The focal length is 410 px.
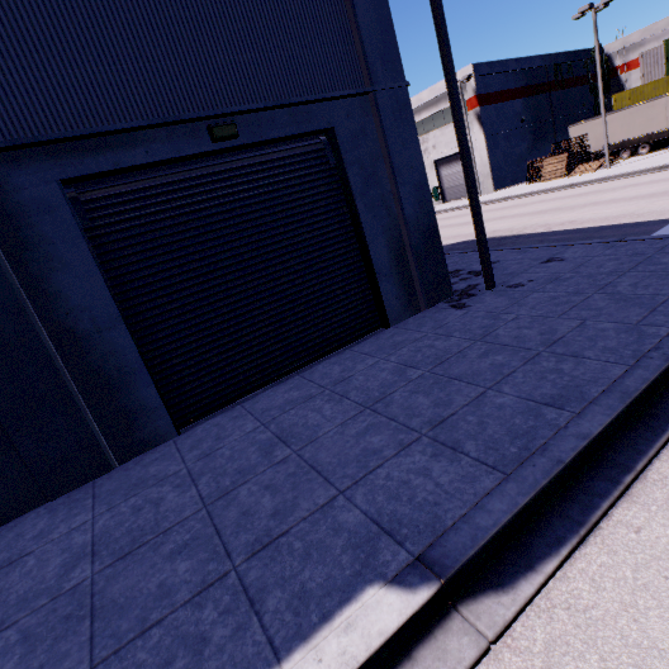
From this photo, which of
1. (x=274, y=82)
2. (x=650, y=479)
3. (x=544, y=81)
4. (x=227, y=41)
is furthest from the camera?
(x=544, y=81)

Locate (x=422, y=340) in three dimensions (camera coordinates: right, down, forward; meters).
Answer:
(1.76, 0.10, 7.94)

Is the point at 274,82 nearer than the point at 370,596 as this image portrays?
No

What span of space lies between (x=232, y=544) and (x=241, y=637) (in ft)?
3.58

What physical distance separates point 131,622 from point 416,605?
2598 mm

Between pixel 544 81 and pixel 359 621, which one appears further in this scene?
pixel 544 81

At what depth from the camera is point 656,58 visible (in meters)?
33.9

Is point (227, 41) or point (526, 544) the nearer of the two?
point (526, 544)

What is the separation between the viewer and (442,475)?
4.22m

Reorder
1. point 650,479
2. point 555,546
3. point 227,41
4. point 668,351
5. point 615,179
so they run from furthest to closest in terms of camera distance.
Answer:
point 615,179 > point 227,41 > point 668,351 > point 650,479 > point 555,546

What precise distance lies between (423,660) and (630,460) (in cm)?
271

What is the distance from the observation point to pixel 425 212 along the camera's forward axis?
9.33 m

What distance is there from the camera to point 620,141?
30068 mm

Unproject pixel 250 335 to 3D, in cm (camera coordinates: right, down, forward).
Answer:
(-166, 0, 820)

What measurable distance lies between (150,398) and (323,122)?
616cm

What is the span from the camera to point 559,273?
925cm

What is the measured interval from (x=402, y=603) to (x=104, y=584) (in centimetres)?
319

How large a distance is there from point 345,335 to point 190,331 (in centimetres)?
334

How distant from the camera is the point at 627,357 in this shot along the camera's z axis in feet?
16.9

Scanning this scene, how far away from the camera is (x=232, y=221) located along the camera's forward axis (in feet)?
25.5

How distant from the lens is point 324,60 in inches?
312

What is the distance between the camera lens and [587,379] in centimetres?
499

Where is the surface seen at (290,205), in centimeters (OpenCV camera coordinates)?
(-87, -263, 830)
